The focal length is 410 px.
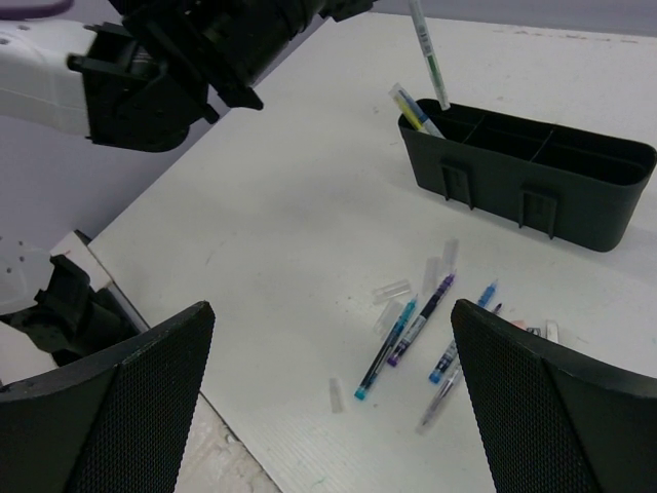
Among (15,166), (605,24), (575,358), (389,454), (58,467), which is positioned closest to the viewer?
(58,467)

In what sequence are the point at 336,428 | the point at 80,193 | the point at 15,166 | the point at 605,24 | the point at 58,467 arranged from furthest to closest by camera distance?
the point at 80,193 → the point at 15,166 → the point at 605,24 → the point at 336,428 → the point at 58,467

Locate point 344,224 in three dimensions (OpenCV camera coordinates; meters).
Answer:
(0.010, -0.037, 0.523)

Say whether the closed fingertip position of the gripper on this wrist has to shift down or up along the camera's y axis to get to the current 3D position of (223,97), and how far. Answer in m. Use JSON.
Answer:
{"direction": "up", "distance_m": 0.123}

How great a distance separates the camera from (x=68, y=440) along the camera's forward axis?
69 millimetres

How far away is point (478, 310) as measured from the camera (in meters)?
0.13

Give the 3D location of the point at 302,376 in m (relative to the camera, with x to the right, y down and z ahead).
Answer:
(-0.036, 0.131, 0.426)

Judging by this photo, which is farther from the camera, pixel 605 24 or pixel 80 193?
pixel 80 193

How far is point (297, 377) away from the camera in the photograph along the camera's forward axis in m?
0.43

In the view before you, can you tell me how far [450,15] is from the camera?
72.3 cm

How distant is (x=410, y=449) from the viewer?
35.2 cm

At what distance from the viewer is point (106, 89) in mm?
248

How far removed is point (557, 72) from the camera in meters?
0.54

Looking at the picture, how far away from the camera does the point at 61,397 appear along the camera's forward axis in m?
0.07

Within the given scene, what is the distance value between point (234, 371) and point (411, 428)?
209 mm

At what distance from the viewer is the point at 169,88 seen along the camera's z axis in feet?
0.82

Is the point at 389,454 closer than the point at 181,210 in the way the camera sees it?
Yes

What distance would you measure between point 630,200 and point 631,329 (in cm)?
11.1

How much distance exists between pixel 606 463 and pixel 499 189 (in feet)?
1.25

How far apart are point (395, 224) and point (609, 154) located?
22.7cm

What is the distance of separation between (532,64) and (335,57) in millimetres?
357

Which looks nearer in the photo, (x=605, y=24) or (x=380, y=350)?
(x=380, y=350)

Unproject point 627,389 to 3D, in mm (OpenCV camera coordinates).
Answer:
(48, 22, 65)

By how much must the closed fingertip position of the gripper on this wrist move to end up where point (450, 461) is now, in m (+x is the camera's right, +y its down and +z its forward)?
(0.097, 0.157, 0.187)

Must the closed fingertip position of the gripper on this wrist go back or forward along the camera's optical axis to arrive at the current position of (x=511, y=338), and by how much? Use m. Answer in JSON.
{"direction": "back", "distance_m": 0.047}

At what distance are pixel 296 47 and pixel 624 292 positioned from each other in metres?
0.75

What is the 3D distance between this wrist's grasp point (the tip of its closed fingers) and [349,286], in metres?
0.32
